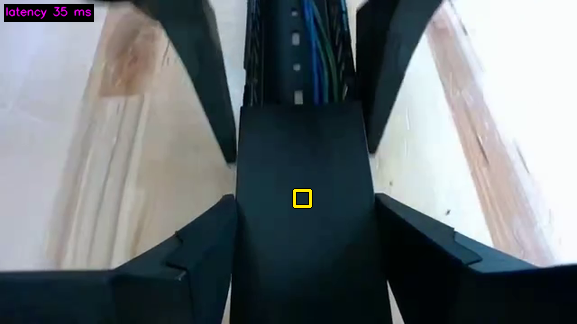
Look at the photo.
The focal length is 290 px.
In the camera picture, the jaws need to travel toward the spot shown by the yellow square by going up.
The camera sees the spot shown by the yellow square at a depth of 3.7 in.
